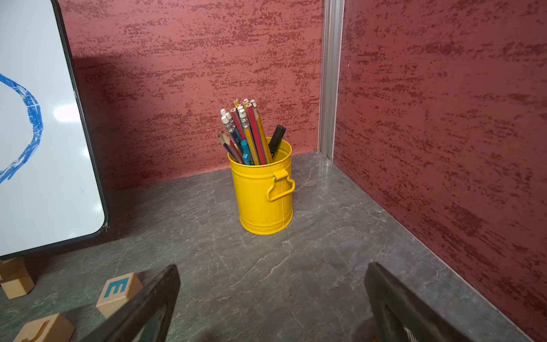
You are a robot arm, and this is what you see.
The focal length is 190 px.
How far forward of the tool tip is the yellow pencil bucket @ <263, 192>, along the tool axis? Answer: 0.154m
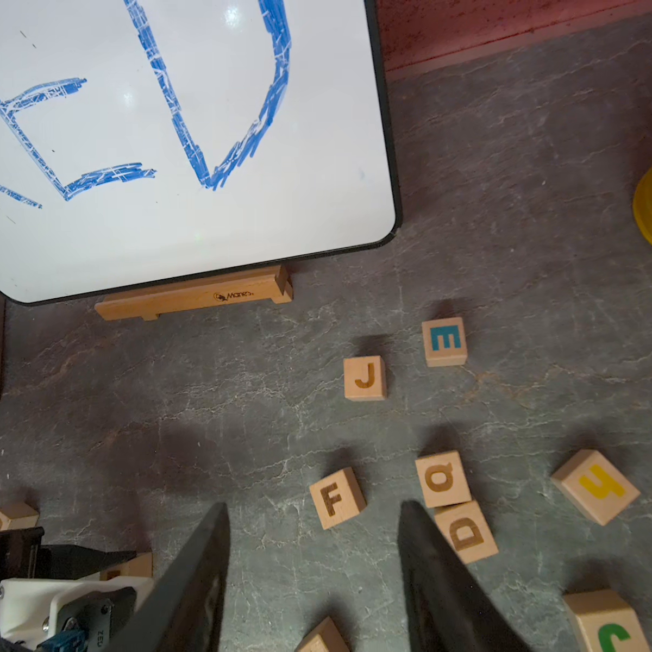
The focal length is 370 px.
How far forward of the tool tip is the whiteboard @ <133, 113>, along the tool axis? Answer: 0.201m
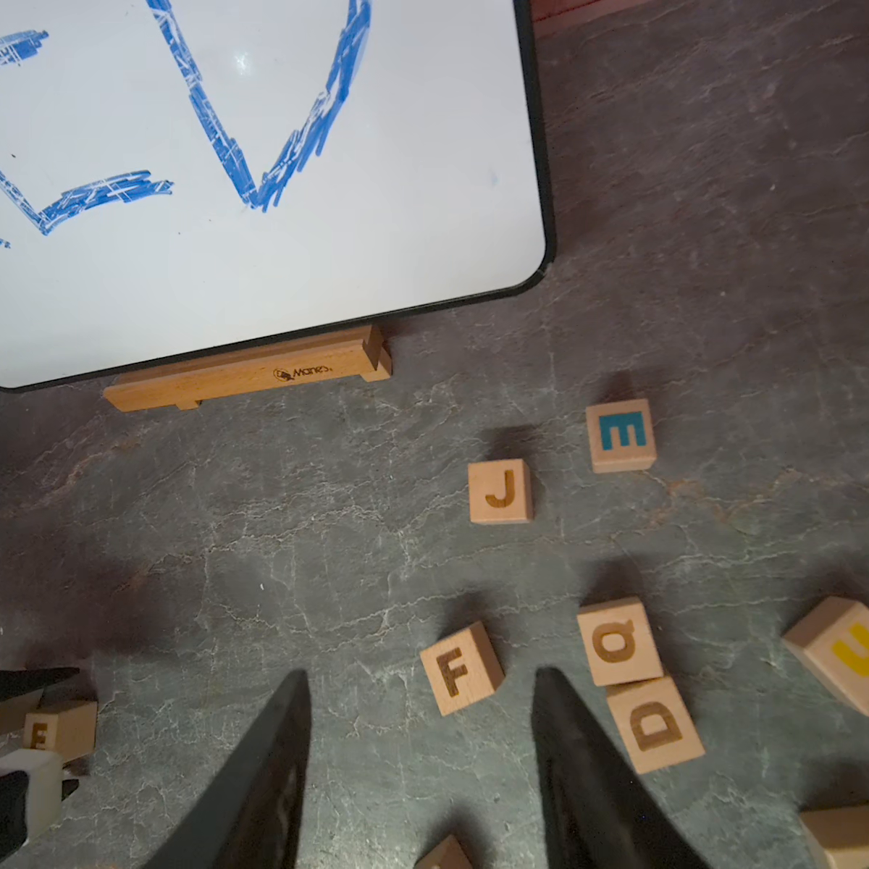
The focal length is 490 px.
How far forward of the tool tip is the lettered cube @ <618, 642>, along the tool axis? Answer: 0.094m
